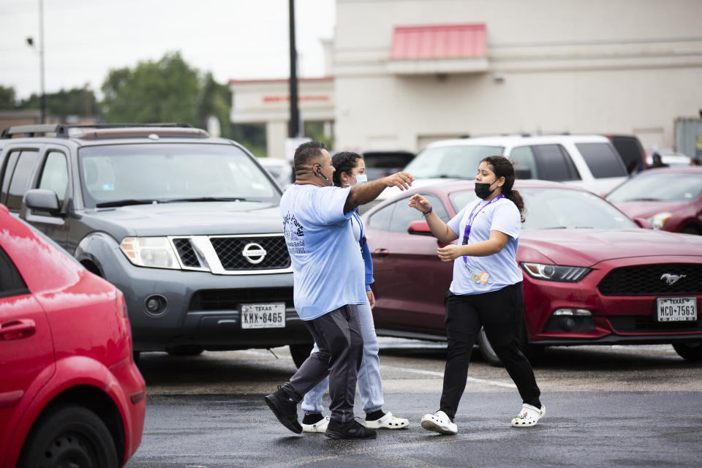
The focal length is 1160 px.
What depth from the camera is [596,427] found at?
22.6 ft

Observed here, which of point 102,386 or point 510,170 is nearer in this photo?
point 102,386

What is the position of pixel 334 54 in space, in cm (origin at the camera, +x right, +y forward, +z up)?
(-58, 4066, 629)

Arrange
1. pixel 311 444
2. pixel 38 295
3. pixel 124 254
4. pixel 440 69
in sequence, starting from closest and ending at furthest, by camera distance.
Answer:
1. pixel 38 295
2. pixel 311 444
3. pixel 124 254
4. pixel 440 69

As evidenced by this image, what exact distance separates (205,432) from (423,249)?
3.66 meters

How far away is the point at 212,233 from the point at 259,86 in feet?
146

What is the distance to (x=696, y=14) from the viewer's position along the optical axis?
38500mm

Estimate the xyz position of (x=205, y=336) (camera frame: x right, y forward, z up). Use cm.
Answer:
(-105, 839, -74)

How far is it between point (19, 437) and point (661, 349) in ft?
23.8

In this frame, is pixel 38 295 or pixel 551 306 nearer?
pixel 38 295

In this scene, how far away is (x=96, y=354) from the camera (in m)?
4.91

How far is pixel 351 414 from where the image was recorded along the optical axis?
22.1 ft

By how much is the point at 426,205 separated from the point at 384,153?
17.0m

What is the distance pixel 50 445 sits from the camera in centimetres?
470

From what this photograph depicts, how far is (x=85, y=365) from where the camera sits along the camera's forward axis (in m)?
4.82

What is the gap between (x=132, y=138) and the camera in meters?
10.2

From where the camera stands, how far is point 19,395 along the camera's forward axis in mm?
4578

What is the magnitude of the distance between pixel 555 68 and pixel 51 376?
36.1 meters

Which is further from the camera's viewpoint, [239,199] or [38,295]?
[239,199]

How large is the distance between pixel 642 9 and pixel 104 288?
36089 millimetres

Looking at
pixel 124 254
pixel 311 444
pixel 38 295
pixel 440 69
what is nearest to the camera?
pixel 38 295

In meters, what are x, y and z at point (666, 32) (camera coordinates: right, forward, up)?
(10.54, 38.78, 6.73)

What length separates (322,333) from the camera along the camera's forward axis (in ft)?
22.1
